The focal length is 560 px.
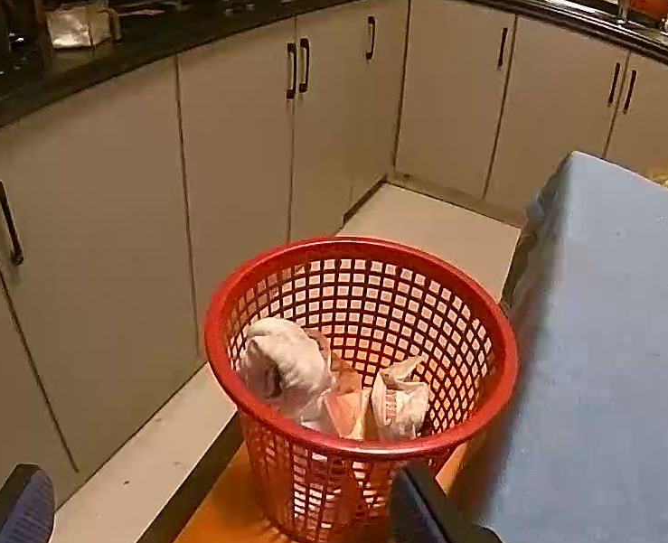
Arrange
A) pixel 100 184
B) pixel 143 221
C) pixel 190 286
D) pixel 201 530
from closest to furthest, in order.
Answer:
1. pixel 201 530
2. pixel 100 184
3. pixel 143 221
4. pixel 190 286

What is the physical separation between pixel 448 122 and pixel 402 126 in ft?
0.577

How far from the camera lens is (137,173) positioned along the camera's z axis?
2.690 feet

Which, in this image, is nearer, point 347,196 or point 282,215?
point 282,215

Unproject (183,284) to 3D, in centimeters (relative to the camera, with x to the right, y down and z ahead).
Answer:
(-29.2, 2.3, 105.1)

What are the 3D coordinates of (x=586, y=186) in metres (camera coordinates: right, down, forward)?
(0.298, -0.102, 0.599)

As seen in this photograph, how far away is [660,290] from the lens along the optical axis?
0.455m

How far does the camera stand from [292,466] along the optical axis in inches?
12.76

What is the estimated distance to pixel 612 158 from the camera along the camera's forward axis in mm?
1626

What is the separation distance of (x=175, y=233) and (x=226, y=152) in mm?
191

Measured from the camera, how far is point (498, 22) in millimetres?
1574

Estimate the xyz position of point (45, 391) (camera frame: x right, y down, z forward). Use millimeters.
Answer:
(-452, 187, 777)

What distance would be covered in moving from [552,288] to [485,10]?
1.448m

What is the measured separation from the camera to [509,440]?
305 millimetres

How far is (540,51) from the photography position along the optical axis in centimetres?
156.4

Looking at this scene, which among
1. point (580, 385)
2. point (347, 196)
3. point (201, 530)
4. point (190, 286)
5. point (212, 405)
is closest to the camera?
point (580, 385)

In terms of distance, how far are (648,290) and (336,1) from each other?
105.1 cm

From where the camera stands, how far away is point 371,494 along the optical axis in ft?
1.104

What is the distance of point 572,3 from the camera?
175.4 centimetres

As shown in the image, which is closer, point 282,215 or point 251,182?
point 251,182

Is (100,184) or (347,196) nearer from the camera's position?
(100,184)

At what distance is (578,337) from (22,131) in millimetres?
633

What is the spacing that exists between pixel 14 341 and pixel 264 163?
0.668 meters
